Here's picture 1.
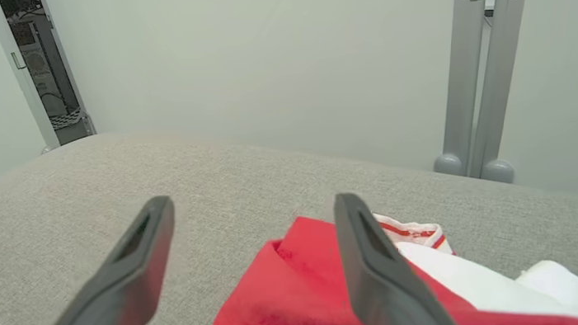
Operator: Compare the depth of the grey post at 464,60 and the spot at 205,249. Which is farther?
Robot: the grey post at 464,60
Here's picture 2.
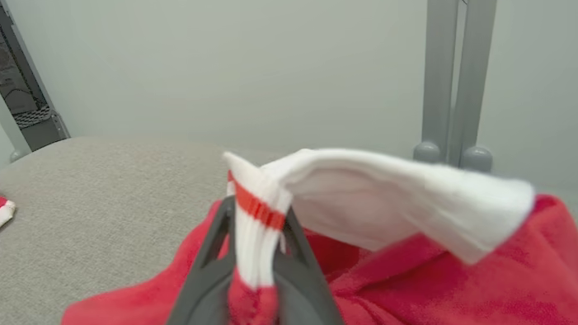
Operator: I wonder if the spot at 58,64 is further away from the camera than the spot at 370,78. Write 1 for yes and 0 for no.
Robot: 1
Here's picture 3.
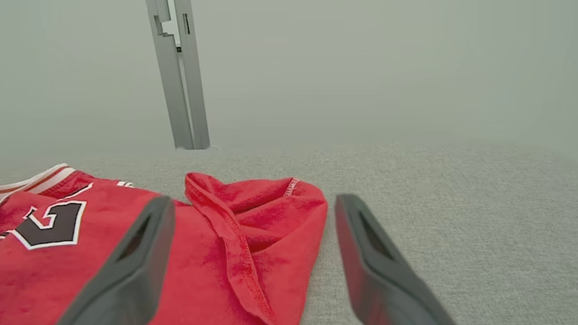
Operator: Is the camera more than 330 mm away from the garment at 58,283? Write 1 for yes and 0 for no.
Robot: 0
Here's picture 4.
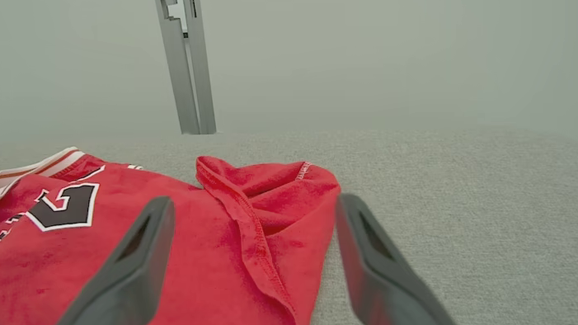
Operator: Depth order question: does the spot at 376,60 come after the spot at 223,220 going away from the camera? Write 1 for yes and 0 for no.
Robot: 1
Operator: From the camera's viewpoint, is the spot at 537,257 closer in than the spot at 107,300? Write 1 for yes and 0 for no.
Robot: 0
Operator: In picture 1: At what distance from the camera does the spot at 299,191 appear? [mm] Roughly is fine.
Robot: 370 mm
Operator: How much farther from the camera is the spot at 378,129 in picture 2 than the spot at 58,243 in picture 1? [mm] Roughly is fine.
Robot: 349 mm
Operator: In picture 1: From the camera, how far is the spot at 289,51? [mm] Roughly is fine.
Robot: 718 mm
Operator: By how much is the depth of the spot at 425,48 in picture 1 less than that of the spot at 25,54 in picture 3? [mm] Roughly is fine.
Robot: 143 mm
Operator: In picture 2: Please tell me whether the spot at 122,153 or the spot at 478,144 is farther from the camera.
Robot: the spot at 478,144
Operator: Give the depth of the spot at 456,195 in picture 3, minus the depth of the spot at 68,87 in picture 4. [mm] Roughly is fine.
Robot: -393 mm
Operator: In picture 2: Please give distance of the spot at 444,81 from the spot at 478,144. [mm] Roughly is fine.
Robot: 108 mm
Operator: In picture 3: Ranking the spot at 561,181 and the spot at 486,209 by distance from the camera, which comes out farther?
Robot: the spot at 561,181
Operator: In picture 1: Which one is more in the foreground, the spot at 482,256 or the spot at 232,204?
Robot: the spot at 482,256
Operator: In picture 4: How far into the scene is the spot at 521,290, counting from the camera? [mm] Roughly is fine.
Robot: 281 mm
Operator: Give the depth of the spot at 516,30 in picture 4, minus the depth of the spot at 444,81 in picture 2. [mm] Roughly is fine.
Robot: 136 mm
